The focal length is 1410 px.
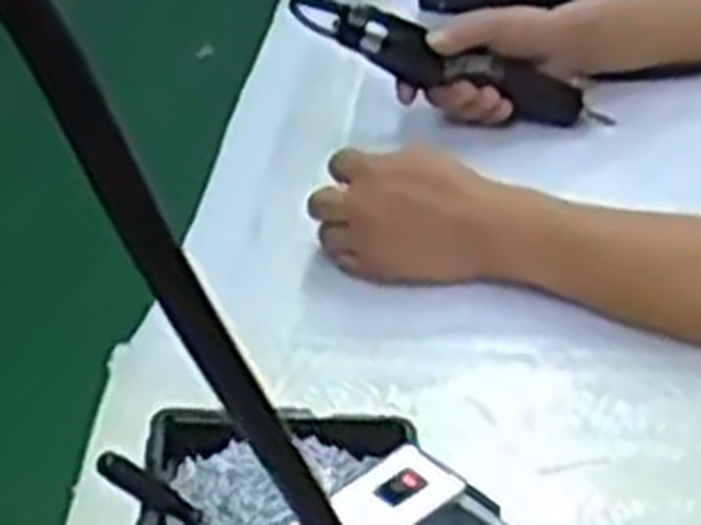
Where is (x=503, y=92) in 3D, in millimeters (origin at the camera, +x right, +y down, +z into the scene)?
(122, -135, 1120)

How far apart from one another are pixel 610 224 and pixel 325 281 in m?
0.194

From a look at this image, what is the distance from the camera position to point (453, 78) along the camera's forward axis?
1.122m

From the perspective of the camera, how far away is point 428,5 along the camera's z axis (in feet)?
4.482

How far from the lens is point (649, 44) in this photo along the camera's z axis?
1.233m

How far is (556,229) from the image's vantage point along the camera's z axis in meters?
0.918

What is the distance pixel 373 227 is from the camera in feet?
3.065

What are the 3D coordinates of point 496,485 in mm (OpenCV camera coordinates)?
(81, 124, 787)

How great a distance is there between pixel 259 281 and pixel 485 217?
0.155 m

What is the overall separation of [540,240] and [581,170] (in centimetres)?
24.2

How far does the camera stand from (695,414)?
2.671ft

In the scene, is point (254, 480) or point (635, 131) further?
point (635, 131)

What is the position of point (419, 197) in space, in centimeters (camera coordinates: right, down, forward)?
(4.5, -4.3, 92.4)

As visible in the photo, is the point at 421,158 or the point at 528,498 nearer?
the point at 528,498

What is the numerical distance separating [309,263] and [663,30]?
44.1 cm

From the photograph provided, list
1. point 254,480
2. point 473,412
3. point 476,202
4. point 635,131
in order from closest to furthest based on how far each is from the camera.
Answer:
1. point 254,480
2. point 473,412
3. point 476,202
4. point 635,131

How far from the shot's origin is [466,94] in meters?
1.128

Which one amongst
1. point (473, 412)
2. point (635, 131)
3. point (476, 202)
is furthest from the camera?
point (635, 131)

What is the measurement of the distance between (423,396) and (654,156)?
391 mm

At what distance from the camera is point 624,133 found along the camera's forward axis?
113.7 cm

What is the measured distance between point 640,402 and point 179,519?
11.55 inches

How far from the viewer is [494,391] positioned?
2.785ft

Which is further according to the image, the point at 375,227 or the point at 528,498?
the point at 375,227
